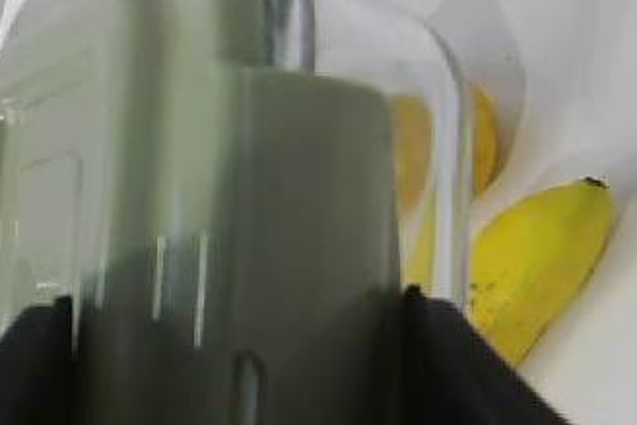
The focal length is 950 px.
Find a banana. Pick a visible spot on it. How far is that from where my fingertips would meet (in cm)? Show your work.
Where the fingertips would meet: at (232, 353), depth ≈ 12.1 cm
Banana: at (536, 253), depth ≈ 30.6 cm
Ahead = object depth - fingertip depth = 30.6 - 12.1 = 18.5 cm
Right of the fingertips ≈ 9.6 cm
Down from the fingertips ≈ 0.7 cm
Distance = sqrt(ahead^2 + right^2 + down^2) = sqrt(18.5^2 + 9.6^2 + 0.7^2) = 20.9 cm
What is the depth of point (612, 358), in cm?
30.8
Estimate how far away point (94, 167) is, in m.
0.123
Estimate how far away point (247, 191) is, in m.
0.102
